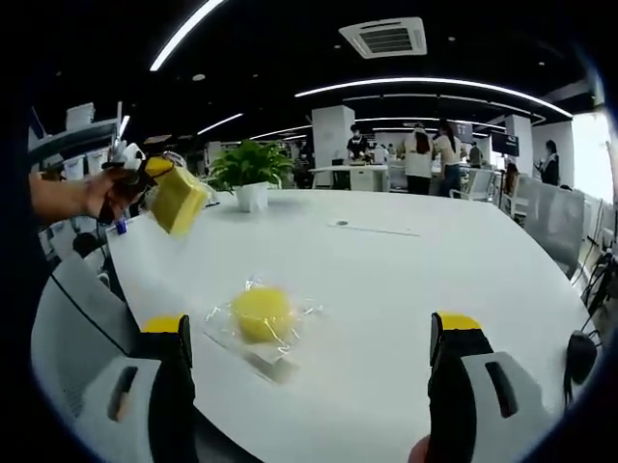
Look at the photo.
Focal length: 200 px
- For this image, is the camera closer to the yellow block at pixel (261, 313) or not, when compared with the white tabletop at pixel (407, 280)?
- yes
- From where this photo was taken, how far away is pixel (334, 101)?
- about 482.1 centimetres
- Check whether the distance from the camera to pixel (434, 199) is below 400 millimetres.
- no
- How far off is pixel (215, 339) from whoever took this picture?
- about 23.3 centimetres
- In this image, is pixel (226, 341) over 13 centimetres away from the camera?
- yes
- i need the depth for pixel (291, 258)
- about 45.6 centimetres
